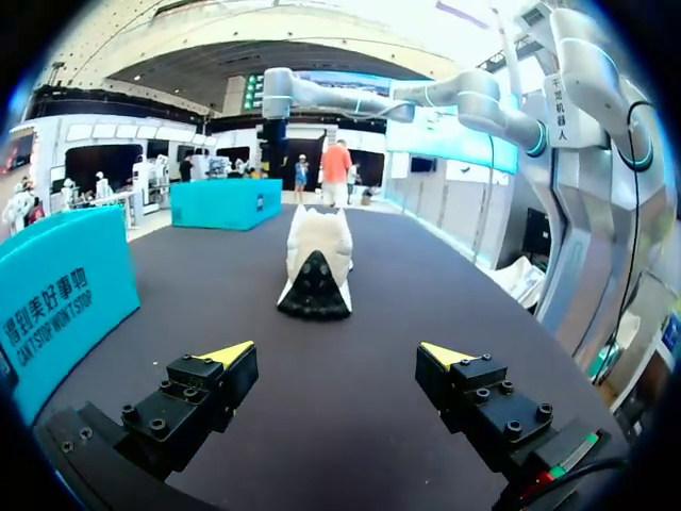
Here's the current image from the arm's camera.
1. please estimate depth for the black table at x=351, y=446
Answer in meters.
0.119 meters
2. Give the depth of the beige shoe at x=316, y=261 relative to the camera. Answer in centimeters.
23.8 centimeters
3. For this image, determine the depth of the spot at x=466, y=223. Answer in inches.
153.2 inches
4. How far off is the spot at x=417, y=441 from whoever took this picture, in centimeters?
12.2 centimeters
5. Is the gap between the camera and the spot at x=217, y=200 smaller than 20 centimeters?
no
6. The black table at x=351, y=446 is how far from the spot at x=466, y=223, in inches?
182.0 inches
